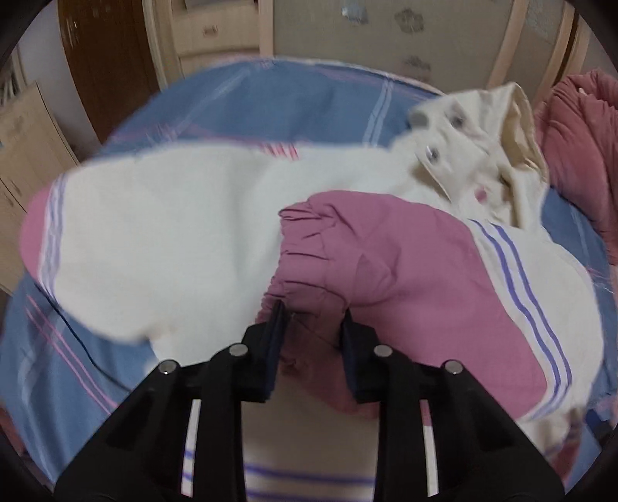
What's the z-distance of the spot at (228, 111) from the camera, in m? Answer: 0.324 m.
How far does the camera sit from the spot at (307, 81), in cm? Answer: 39.0 cm.
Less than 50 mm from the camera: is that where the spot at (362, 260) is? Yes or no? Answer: No.
